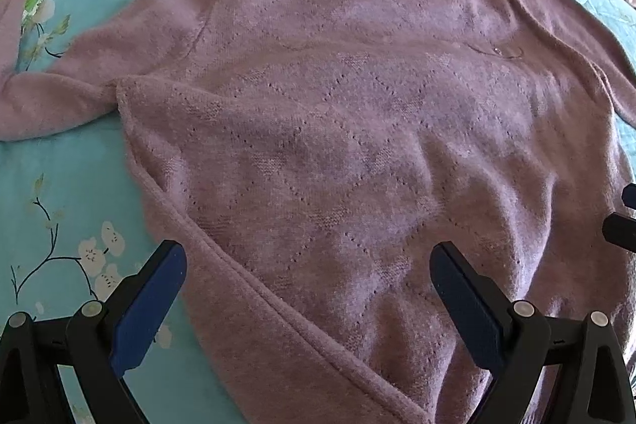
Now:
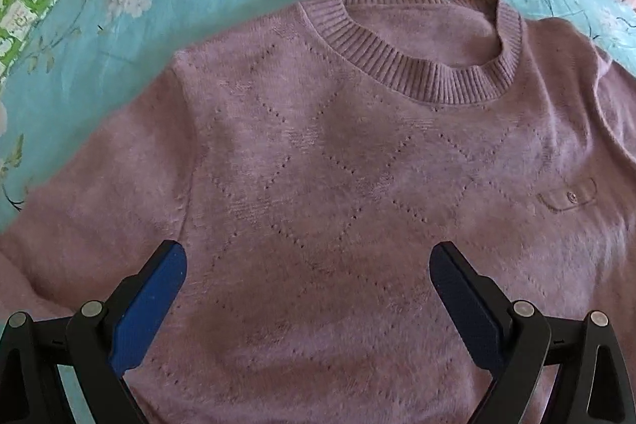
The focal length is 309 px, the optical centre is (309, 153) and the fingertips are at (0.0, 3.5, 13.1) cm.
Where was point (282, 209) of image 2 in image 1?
[270, 22]
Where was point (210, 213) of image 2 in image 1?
[221, 24]
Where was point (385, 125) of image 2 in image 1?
out of view
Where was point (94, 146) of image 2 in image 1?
[139, 1]
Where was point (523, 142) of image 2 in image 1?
[444, 3]
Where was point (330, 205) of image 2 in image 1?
[302, 22]
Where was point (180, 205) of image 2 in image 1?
[201, 22]
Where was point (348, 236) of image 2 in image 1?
[314, 37]
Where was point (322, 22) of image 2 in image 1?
out of view
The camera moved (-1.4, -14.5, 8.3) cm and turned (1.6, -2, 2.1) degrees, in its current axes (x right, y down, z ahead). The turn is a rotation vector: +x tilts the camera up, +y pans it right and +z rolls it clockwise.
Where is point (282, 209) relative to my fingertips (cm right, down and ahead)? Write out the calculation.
Same point in image 1: (270, 22)
Lens distortion: too large to triangulate
Estimated depth ≈ 18.3 cm
Right of the camera = (x - centre x) * depth / focal length = (282 - 309) * 18.3 / 309 = -1.6 cm
Down from the camera = (y - centre y) * depth / focal length = (209 - 153) * 18.3 / 309 = 3.3 cm
From the fingertips = (right, down, depth) - fingertips = (-1.6, 3.3, 18.3) - (0.0, 3.5, 13.1) = (-1.6, -0.2, 5.2) cm
Between the fingers? no
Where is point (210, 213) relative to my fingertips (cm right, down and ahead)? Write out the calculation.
Same point in image 1: (221, 24)
Lens distortion: too large to triangulate
Estimated depth ≈ 18.1 cm
Right of the camera ≈ -6.1 cm
Down from the camera ≈ 3.7 cm
From the fingertips = (right, down, depth) - fingertips = (-6.1, 3.7, 18.1) - (0.0, 3.5, 13.1) = (-6.1, 0.2, 5.0) cm
Between the fingers? no
